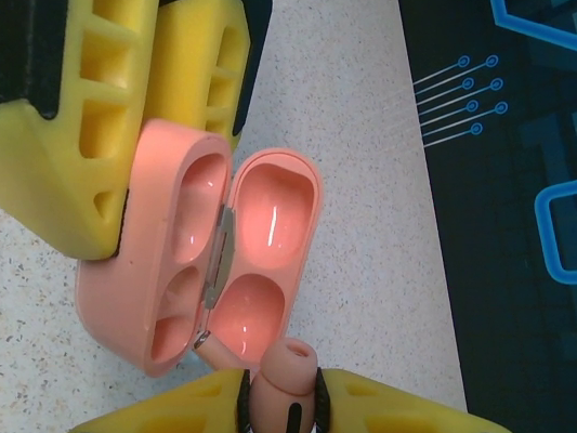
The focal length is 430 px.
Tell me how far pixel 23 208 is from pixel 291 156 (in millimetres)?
57

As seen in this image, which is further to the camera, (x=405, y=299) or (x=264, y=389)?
(x=405, y=299)

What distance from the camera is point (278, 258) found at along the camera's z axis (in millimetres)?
103

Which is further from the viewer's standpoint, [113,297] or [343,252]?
[343,252]

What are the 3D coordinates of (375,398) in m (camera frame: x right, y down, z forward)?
(0.015, 0.031, 0.072)

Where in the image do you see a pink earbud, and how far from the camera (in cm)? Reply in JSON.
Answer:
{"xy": [279, 394], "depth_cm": 8.3}

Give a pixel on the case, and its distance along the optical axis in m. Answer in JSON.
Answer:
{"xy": [160, 292], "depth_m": 0.090}

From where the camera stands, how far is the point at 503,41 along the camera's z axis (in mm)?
637

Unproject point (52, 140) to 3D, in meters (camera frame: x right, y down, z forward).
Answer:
(-0.039, -0.013, 0.068)

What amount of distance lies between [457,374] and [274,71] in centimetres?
51.0

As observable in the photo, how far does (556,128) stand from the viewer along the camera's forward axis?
0.58 meters

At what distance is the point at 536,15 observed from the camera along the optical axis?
608 mm

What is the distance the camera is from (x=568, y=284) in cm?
56.2

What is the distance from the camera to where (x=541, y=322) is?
58.1cm

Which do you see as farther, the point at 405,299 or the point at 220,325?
the point at 405,299

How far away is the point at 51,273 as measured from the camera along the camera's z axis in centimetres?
28.3

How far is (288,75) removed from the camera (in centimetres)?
50.4

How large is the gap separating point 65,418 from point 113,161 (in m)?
0.26
